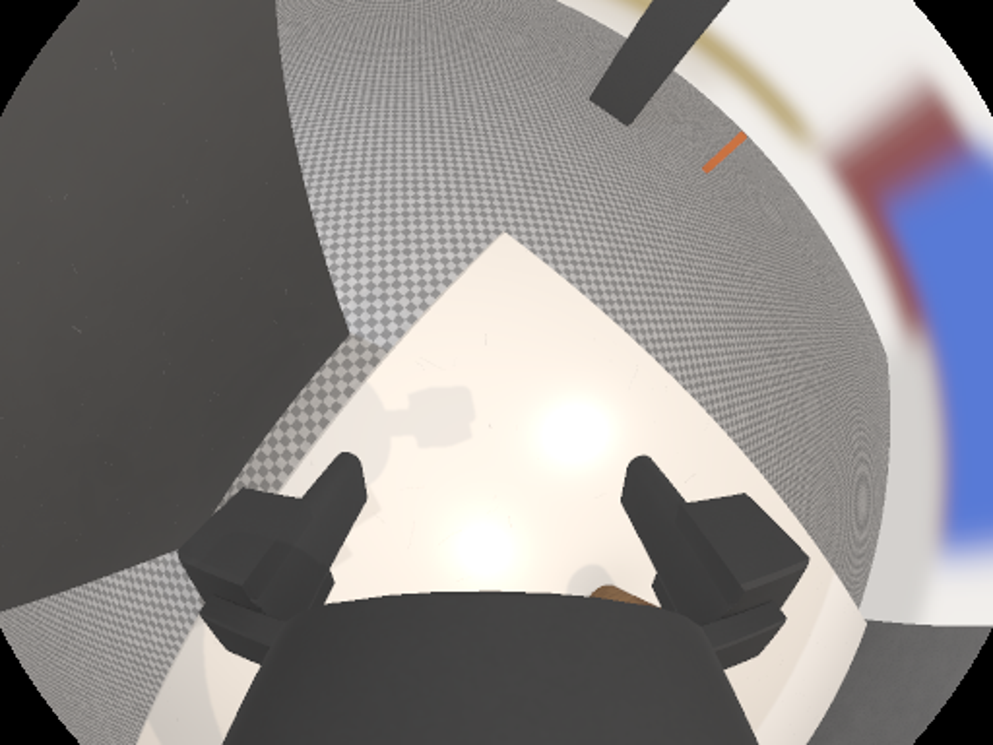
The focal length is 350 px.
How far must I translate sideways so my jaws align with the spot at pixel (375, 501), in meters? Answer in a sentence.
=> Relative to the jaws, the side-to-side position of the spot at pixel (375, 501) is 0.067 m left.
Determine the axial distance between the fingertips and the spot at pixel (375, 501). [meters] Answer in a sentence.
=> The forward offset of the spot at pixel (375, 501) from the gripper's fingertips along the approach axis is 0.070 m.
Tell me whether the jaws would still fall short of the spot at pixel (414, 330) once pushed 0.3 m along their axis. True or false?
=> false
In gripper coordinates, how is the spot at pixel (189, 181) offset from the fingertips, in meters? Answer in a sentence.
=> To bring the fingertips to the spot at pixel (189, 181), the gripper must move 0.302 m left, 0.185 m up and 0.166 m forward.
